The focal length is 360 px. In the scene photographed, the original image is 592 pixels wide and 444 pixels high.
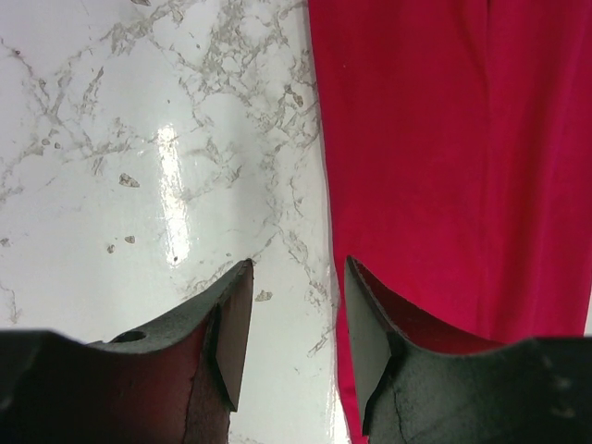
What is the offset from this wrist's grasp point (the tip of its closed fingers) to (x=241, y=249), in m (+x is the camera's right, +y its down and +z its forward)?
(-0.034, -0.003, 0.070)

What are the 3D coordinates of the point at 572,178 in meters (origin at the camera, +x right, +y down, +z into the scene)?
(0.179, -0.030, 0.238)

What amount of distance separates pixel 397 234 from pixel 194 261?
125mm

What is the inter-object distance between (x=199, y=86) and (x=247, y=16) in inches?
1.70

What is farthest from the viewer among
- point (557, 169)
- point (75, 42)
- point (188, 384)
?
point (557, 169)

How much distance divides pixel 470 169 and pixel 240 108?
142 millimetres

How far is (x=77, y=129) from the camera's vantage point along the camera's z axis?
7.32 inches

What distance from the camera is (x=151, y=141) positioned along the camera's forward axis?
19.3cm

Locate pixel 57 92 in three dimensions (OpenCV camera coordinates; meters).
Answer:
(-0.122, -0.066, 0.180)

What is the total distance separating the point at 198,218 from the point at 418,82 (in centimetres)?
14.7

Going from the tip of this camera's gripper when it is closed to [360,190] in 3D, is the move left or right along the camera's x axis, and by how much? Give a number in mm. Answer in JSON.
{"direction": "right", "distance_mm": 37}

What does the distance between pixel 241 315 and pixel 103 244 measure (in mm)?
127

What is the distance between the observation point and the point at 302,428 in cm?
26.7

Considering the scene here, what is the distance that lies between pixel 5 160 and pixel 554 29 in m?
0.307

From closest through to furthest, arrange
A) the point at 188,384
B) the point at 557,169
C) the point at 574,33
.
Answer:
the point at 188,384
the point at 574,33
the point at 557,169

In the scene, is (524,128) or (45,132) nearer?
(45,132)

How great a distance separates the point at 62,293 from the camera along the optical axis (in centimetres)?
20.9

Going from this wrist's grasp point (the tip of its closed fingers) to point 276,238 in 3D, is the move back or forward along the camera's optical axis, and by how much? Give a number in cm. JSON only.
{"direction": "forward", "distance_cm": 7.1}

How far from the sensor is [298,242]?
0.224 m

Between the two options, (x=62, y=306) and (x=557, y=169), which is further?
(x=557, y=169)

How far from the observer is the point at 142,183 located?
0.199 meters

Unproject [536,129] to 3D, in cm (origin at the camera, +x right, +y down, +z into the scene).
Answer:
(14.4, -5.7, 22.0)

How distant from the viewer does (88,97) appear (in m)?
0.183

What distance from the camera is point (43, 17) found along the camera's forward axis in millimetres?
170

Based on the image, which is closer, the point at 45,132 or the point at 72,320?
the point at 45,132

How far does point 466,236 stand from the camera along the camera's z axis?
0.773 feet

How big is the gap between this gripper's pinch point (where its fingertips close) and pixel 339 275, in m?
0.088
